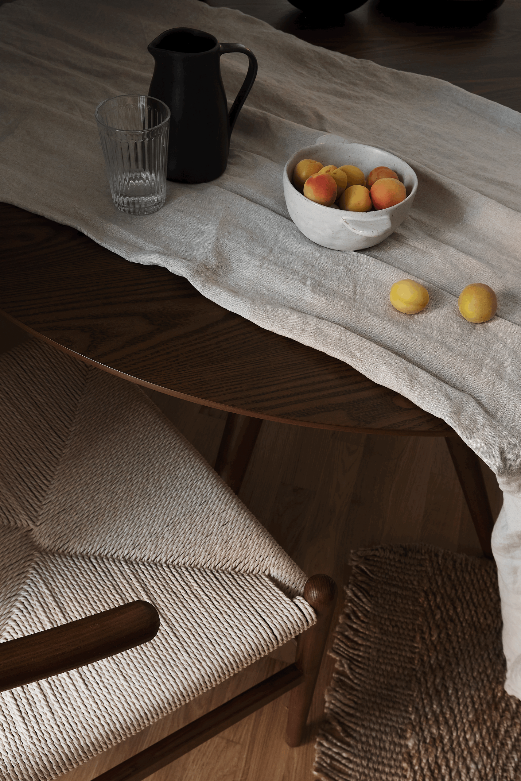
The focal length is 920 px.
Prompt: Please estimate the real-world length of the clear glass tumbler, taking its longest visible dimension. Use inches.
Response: 5.6 inches

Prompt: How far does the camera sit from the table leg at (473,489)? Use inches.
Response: 59.1 inches

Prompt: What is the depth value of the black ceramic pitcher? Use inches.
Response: 43.5 inches

